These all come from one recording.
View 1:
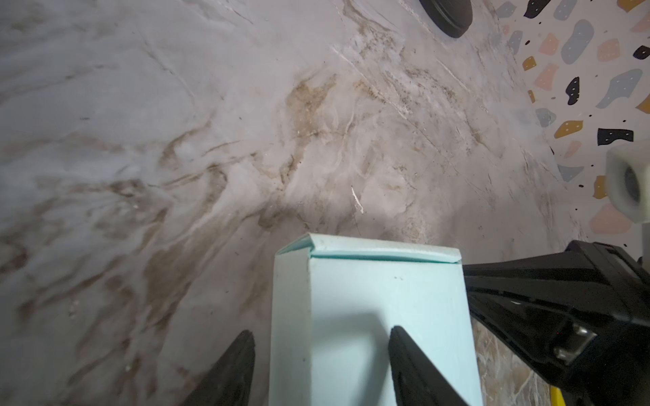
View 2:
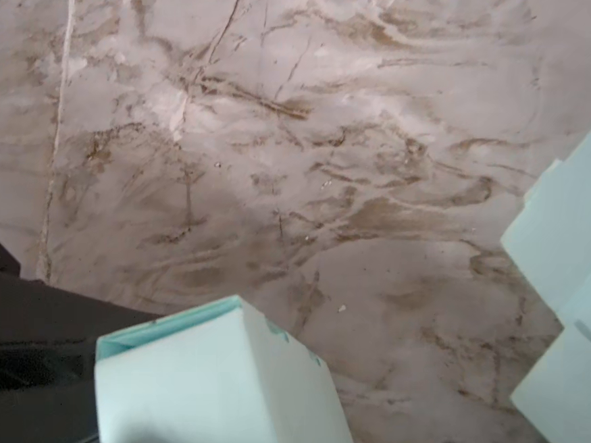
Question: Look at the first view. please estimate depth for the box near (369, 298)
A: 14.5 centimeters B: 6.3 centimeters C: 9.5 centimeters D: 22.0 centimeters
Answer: C

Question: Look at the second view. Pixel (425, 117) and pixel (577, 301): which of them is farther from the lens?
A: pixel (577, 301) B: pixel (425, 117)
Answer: B

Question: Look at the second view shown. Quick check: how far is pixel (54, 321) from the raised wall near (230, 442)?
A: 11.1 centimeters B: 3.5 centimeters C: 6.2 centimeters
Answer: C

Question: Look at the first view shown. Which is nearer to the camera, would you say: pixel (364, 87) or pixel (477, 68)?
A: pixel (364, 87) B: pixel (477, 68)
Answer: A

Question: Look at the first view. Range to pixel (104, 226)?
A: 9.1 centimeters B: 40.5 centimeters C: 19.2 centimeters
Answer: A

